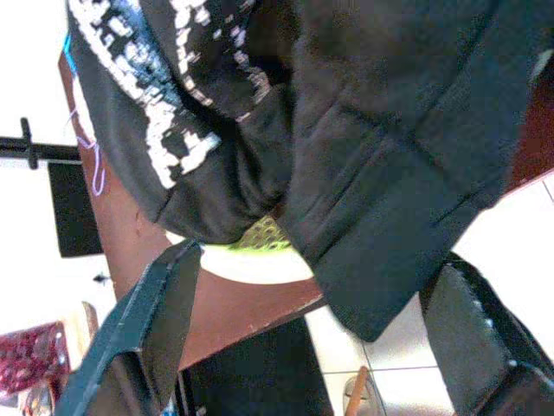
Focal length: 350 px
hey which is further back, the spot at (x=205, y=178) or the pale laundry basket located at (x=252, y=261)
Probably the pale laundry basket located at (x=252, y=261).
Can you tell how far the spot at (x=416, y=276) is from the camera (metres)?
About 0.092 m from the camera.
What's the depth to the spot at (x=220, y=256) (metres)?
It's 0.224 m away.
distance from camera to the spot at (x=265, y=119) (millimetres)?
156 mm from the camera.
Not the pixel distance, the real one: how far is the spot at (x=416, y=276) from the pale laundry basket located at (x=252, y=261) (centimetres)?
Straight line: 13.0 cm.
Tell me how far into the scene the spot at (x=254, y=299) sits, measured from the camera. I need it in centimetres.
32.3 cm or so.
